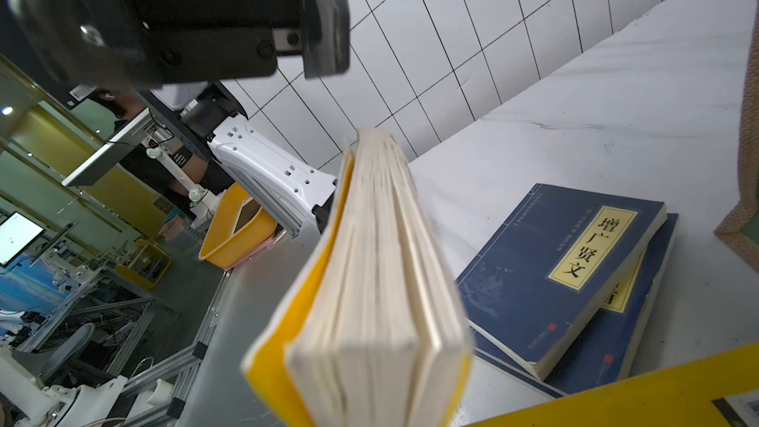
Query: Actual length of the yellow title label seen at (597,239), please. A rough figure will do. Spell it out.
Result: Four inches
